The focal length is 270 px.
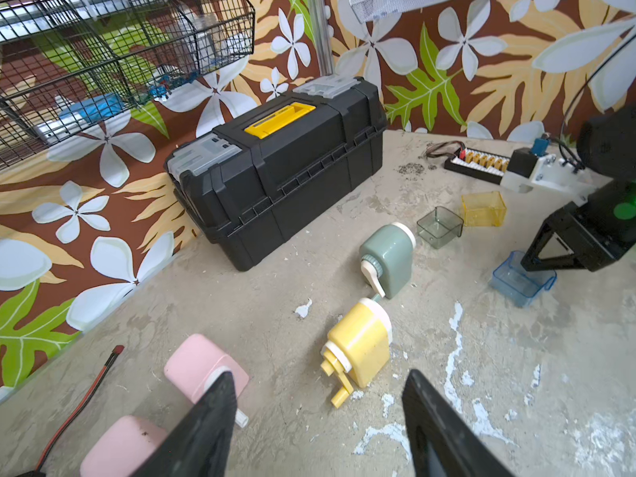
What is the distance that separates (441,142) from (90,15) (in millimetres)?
684

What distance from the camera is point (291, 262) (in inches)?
19.11

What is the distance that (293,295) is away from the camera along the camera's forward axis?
0.44 m

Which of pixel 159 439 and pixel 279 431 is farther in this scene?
pixel 279 431

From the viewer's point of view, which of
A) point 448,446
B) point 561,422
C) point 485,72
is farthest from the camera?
point 485,72

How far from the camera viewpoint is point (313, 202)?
0.52m

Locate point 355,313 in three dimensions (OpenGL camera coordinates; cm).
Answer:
(4.1, -7.6, -29.4)

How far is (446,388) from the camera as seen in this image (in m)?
0.30

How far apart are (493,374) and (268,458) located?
0.27 meters

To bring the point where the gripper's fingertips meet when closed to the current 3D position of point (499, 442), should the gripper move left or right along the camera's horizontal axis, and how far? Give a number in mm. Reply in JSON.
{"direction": "right", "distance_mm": 176}

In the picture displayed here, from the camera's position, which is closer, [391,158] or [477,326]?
[477,326]

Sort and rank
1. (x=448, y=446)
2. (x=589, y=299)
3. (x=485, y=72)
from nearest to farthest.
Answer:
(x=448, y=446), (x=589, y=299), (x=485, y=72)

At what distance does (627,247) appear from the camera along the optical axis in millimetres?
261

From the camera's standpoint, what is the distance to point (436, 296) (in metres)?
0.38

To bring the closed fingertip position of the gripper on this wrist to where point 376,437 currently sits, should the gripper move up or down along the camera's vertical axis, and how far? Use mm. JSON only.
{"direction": "down", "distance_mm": 150}

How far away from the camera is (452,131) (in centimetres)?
72.1

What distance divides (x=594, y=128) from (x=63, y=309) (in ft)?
2.50

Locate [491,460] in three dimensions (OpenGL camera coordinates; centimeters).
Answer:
(4.3, -5.1, -6.5)

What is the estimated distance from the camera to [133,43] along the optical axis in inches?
17.71

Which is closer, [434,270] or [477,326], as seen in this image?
[477,326]

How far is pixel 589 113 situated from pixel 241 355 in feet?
2.56

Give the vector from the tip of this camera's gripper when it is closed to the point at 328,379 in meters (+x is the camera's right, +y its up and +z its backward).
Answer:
(0.011, -0.115, -0.241)

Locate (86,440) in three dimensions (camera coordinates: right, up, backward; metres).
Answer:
(-0.299, -0.244, -0.355)

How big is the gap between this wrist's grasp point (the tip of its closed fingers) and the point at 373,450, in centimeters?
24.8

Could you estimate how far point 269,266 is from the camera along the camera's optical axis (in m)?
0.49

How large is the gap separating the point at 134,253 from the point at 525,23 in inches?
34.70

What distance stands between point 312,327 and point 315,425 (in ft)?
0.38
